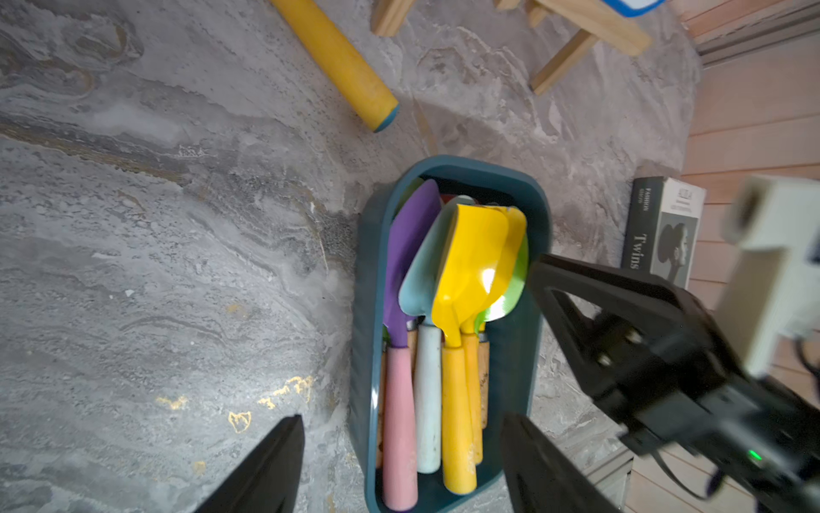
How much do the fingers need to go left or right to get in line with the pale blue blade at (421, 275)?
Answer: 1.4 centimetres to the right
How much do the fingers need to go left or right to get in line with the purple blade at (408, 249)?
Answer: 0.4 centimetres to the right
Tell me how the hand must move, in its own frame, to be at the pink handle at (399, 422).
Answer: 0.2 centimetres to the left, 9.6 centimetres down and 7.0 centimetres forward
